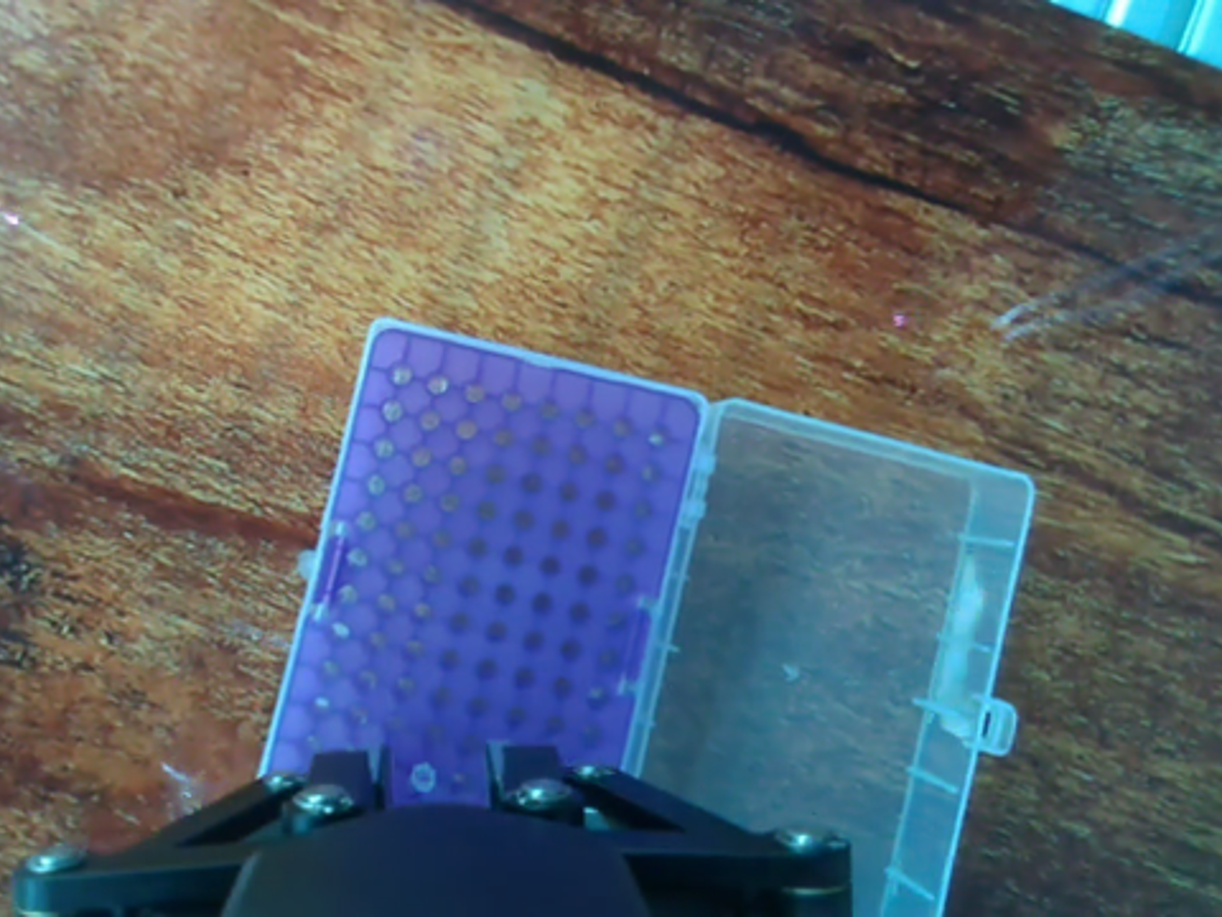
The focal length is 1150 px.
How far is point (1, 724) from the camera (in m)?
0.313
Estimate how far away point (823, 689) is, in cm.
30.9
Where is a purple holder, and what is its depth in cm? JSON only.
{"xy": [505, 508], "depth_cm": 26.9}
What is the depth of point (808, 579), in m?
0.311
